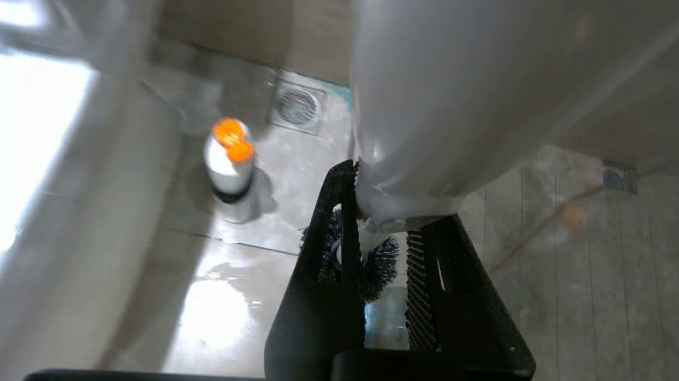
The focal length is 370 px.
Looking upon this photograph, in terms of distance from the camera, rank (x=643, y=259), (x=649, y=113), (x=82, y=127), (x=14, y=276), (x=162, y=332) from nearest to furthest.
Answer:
1. (x=14, y=276)
2. (x=82, y=127)
3. (x=162, y=332)
4. (x=649, y=113)
5. (x=643, y=259)

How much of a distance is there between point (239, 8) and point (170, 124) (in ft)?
0.74

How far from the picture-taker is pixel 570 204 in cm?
79.7

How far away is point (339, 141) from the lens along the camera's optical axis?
0.73 m

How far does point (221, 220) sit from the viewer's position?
2.084 ft

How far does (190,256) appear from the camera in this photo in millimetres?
607

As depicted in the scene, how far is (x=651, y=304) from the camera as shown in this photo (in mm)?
747

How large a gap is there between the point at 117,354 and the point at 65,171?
0.41 m

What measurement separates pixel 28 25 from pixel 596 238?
36.92 inches

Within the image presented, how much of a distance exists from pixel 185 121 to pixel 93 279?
0.33 meters

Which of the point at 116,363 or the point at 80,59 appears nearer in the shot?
the point at 80,59

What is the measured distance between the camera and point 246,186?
0.51 m

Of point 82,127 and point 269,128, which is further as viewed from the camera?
point 269,128

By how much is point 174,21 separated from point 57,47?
1.620 feet

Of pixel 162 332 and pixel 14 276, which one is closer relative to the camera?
pixel 14 276

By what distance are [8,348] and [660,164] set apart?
1.12 meters

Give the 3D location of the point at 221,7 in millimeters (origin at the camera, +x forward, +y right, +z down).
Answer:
(624, -196, -304)

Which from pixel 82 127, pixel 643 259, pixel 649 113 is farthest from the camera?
pixel 643 259

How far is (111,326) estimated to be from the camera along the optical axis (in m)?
0.54

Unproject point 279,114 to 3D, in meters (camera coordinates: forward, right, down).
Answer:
(0.723, -0.116, -0.146)

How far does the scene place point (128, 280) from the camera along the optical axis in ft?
1.87

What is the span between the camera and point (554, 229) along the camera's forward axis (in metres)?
0.77

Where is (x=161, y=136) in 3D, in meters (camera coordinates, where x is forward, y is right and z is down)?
(0.606, -0.287, -0.088)
